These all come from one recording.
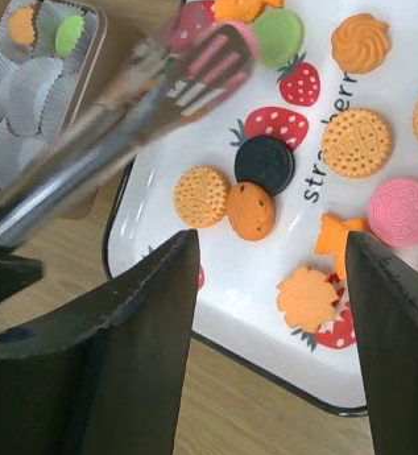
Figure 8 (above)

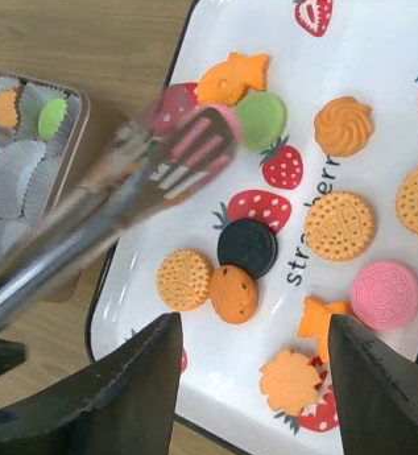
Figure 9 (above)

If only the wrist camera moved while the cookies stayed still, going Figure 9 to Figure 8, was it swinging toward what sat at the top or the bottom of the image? the bottom
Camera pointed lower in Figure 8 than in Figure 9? yes
